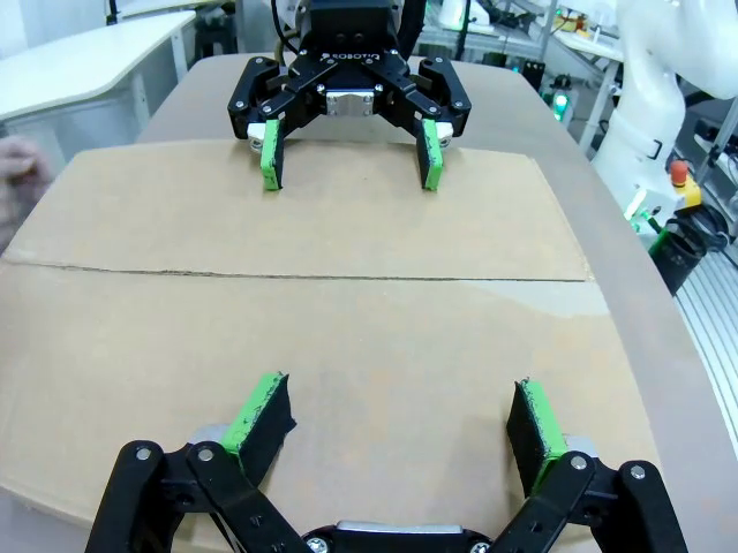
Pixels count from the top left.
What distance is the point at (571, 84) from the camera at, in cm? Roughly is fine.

169 cm from the camera.

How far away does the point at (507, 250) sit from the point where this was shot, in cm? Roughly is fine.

That's 21 cm.

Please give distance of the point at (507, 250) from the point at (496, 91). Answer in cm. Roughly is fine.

roughly 49 cm

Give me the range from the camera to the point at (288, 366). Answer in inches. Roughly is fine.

It's 6 in away.

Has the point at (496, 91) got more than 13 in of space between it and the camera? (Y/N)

Y

